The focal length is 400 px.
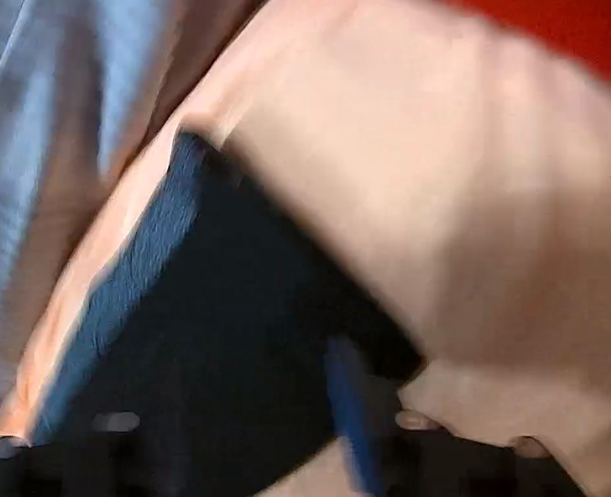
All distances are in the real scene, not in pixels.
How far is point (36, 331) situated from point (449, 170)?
0.33m

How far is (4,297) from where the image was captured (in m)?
0.24

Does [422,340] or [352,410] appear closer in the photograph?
[352,410]

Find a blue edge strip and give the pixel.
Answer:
(131, 282)

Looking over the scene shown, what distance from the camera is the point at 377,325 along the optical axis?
0.474ft

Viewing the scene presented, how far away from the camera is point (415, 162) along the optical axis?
0.488 ft

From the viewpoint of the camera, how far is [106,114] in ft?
0.61

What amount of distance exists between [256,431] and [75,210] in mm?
177

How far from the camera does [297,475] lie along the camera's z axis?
15.6 cm

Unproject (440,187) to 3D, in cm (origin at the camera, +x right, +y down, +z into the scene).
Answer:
(5.0, -2.2, 14.2)

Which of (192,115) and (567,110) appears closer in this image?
(567,110)

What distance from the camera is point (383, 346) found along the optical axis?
0.14 metres

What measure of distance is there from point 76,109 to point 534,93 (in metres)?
0.21

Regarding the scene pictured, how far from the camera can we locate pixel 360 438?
0.267ft

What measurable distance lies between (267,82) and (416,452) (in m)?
0.18

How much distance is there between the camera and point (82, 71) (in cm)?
16.1

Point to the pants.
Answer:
(223, 322)

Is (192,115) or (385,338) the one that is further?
(192,115)

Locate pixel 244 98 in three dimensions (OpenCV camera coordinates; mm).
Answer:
(-31, -78, 199)
